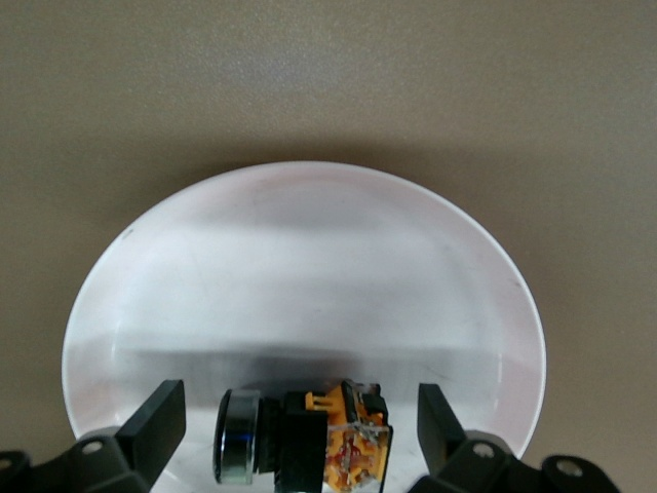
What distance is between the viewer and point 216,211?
0.145 metres

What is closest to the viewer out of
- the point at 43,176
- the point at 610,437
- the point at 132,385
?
the point at 43,176

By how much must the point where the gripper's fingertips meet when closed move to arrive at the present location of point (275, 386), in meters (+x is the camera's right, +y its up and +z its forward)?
(-0.013, -0.001, 0.010)

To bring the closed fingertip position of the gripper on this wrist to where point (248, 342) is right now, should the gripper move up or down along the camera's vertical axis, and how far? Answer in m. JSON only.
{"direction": "up", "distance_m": 0.020}

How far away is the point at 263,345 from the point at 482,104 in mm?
128

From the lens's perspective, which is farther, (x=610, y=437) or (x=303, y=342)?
(x=610, y=437)

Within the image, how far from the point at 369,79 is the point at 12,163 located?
0.133 metres

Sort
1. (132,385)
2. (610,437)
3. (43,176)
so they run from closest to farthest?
(43,176) → (132,385) → (610,437)

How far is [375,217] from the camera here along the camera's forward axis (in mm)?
151

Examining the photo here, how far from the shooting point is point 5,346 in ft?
0.541

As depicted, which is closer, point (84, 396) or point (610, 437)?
point (84, 396)

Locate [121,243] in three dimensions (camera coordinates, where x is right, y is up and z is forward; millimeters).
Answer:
(-69, 1, 131)

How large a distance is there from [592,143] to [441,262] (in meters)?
0.073

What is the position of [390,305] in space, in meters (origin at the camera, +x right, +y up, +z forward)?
(0.024, -0.024, 0.164)

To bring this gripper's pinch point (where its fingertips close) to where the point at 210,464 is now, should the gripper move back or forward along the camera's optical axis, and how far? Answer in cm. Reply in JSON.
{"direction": "forward", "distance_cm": 2.0}

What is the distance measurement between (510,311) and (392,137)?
81 millimetres

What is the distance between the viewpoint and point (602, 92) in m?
0.145

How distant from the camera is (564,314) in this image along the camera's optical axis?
0.170 meters

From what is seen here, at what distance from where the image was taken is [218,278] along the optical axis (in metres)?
0.157

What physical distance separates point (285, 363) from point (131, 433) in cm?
6.8

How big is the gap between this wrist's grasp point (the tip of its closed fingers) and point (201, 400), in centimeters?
4.8

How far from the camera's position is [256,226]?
0.495 feet

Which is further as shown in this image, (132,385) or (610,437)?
(610,437)

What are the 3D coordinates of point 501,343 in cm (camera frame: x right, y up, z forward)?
(7.0, -3.9, 16.3)

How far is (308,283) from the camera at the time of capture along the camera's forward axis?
0.160 m

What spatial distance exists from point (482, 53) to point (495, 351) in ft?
0.382

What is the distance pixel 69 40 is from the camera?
0.438 ft
